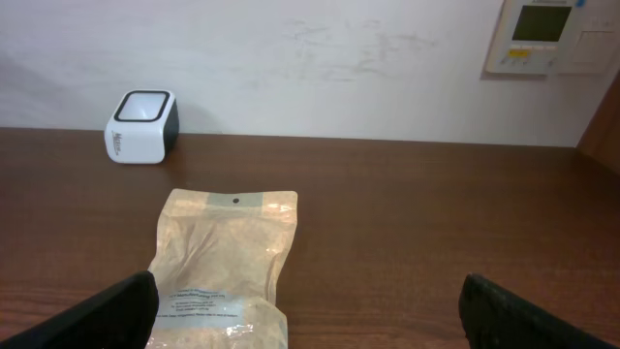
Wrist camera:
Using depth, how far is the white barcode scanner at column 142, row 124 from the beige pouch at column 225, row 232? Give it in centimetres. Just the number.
27.2
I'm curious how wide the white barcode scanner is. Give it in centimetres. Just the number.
11.6
